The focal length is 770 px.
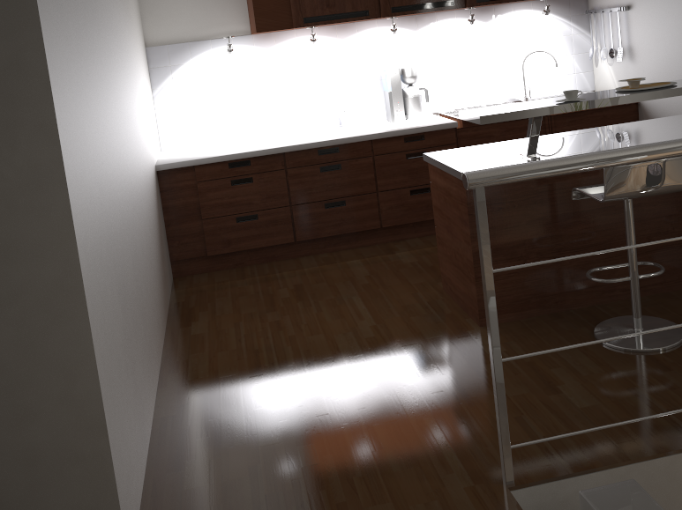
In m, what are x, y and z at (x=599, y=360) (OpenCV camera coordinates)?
(1.11, 0.44, 3.45)

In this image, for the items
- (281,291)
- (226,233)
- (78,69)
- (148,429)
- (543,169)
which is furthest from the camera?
(226,233)

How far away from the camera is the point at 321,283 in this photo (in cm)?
490

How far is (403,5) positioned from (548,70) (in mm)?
1578

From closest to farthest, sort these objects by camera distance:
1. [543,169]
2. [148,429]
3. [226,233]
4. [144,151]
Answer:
[543,169] → [148,429] → [144,151] → [226,233]

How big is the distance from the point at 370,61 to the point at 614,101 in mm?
2582

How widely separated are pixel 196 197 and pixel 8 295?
9.99 ft

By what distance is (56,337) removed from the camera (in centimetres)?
230

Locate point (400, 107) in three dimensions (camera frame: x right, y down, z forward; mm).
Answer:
(452, -1105, 5713)

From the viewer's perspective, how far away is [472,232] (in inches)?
150

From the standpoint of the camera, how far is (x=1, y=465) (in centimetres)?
237

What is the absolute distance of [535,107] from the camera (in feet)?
11.6

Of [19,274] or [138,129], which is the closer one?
[19,274]

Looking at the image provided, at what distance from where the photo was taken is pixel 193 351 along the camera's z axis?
4.11 m

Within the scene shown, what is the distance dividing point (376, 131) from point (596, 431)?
9.62ft

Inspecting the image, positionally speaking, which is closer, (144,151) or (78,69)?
(78,69)

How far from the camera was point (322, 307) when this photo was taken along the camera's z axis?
4481 mm

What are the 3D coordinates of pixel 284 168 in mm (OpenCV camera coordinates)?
(-387, -590, 5277)

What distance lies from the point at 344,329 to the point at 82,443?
6.27ft

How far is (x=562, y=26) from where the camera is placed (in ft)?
19.7

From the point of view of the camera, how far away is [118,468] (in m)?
2.52

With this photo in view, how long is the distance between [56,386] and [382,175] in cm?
340

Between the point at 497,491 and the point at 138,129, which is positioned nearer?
the point at 497,491
